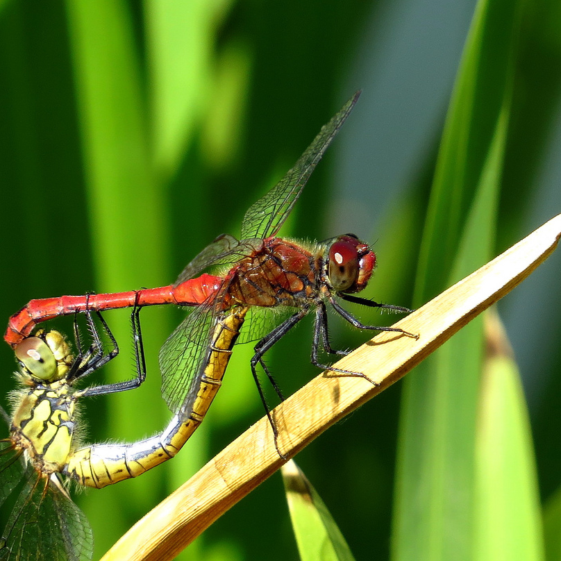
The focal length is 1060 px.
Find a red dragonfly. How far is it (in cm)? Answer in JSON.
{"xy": [247, 286], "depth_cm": 9.4}
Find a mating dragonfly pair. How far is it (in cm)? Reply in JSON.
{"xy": [53, 416], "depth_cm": 9.4}
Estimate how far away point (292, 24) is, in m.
0.097
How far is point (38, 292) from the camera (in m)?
0.095
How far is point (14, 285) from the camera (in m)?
0.094
